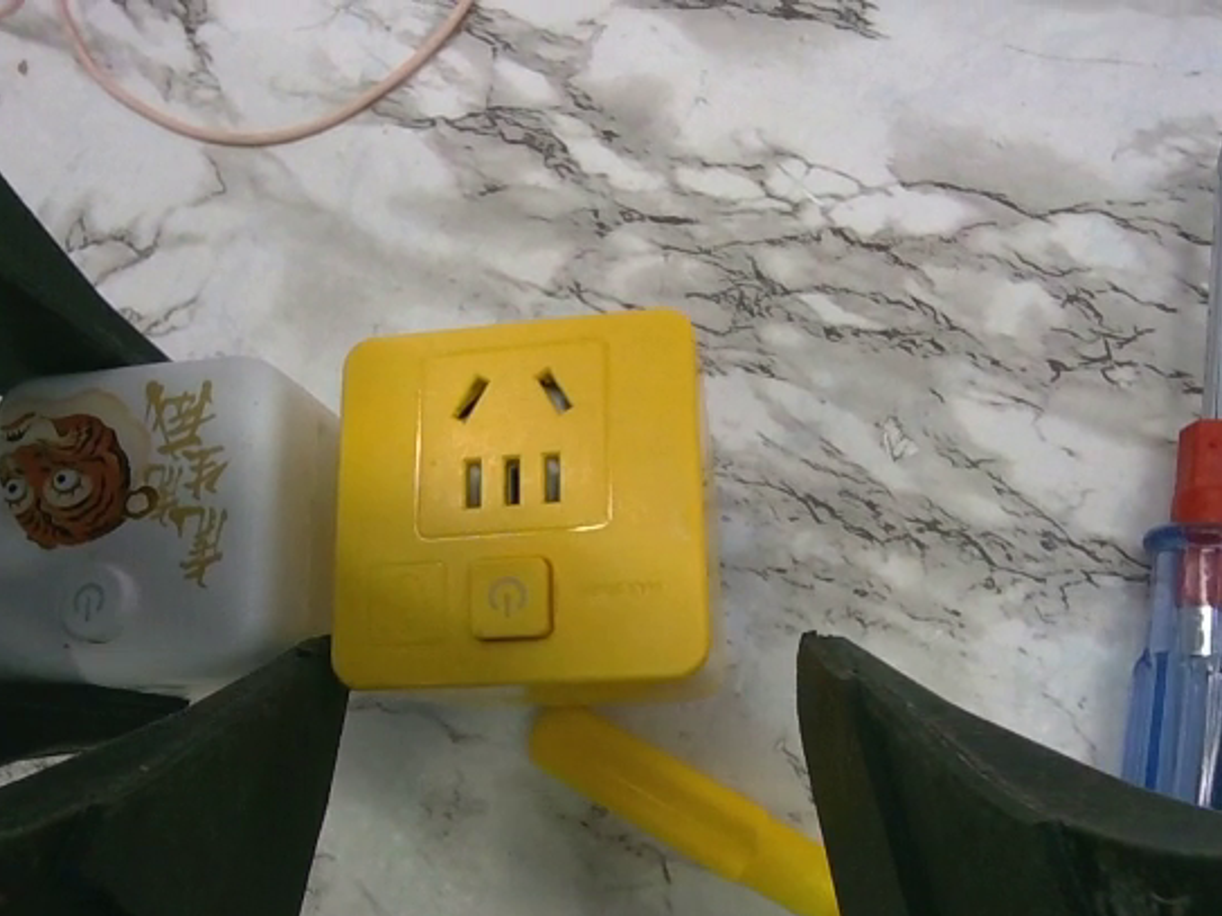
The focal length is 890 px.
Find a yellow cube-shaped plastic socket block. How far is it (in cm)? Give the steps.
Position in the image: (523, 541)
Edges: (338, 514), (705, 503)
Span in pixels = √((705 − 338)² + (514 − 503)²) = 367 px
Physical span ≈ 5.8 cm
Depth = focal length × physical span ÷ span in pixels = 890 × 5.8 ÷ 367 = 14.1 cm
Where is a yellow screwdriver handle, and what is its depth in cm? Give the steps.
Position in the image: (703, 820)
Edges: (678, 850), (717, 784)
Span in pixels = √((717 − 678)² + (850 − 784)²) = 77 px
Physical span ≈ 1.7 cm
Depth = focal length × physical span ÷ span in pixels = 890 × 1.7 ÷ 77 = 19.6 cm
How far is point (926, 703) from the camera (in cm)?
11.1
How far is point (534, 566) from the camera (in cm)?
13.2
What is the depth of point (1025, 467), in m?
0.211
